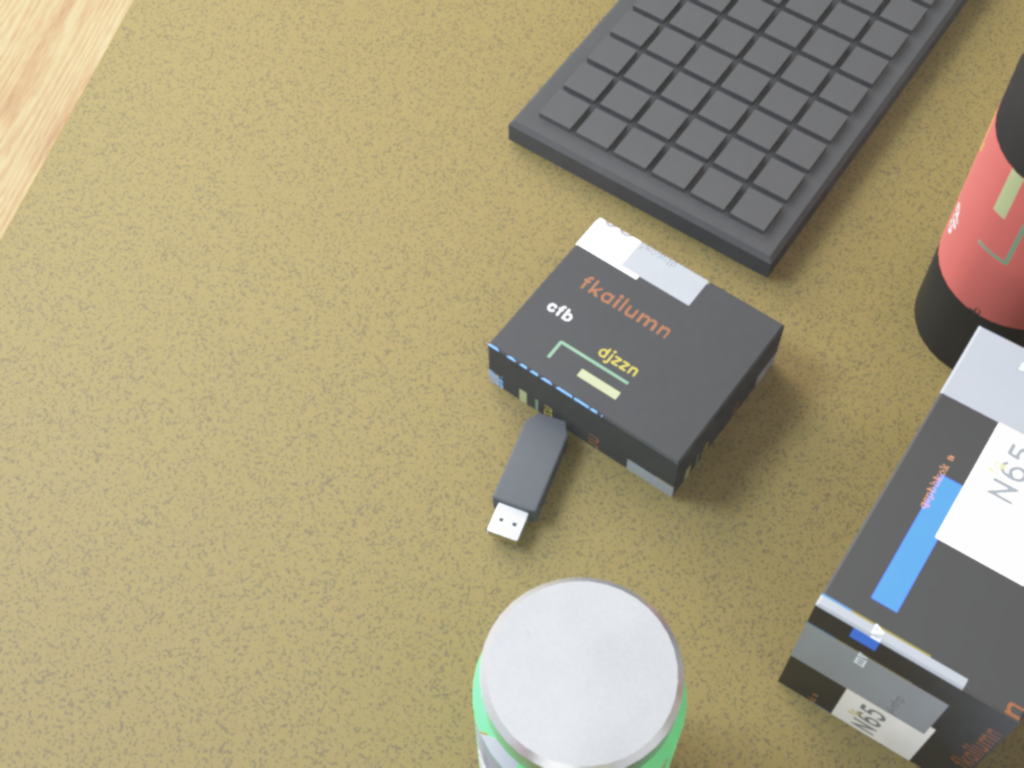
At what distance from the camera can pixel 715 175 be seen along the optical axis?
59.6 cm

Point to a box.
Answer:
(634, 354)

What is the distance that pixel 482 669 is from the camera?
39.9cm

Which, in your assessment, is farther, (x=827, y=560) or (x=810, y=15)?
(x=810, y=15)

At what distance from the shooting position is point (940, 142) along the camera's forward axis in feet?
2.053

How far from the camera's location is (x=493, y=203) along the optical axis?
611 mm

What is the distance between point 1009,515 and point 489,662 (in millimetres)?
177

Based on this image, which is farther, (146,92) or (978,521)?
(146,92)

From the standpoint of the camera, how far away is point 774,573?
526mm

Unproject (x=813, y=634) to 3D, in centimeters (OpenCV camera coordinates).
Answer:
(9.7, 8.0, 45.7)

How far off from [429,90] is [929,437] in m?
0.289

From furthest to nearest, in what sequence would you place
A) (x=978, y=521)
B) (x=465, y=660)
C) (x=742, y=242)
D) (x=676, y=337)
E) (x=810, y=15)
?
1. (x=810, y=15)
2. (x=742, y=242)
3. (x=676, y=337)
4. (x=465, y=660)
5. (x=978, y=521)

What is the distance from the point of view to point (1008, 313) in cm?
52.4

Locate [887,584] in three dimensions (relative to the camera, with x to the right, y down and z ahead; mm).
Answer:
(116, 62, 442)

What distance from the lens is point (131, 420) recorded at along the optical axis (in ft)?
1.835

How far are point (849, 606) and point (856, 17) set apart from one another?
0.312 metres

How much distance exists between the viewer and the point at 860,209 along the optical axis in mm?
608

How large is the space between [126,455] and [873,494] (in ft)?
0.943
